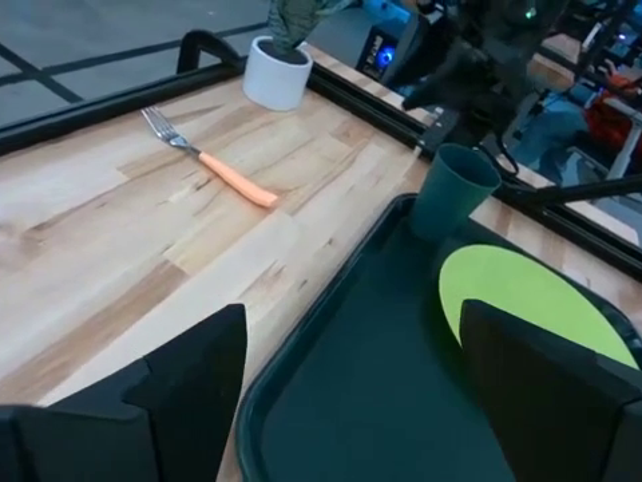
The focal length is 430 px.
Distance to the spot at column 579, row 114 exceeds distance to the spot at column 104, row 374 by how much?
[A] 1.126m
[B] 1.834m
B
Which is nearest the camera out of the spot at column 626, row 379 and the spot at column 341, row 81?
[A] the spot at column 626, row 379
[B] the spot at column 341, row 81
A
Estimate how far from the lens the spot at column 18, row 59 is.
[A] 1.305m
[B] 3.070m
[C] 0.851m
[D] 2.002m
D
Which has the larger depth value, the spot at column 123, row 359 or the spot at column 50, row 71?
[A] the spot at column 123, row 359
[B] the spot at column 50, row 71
B
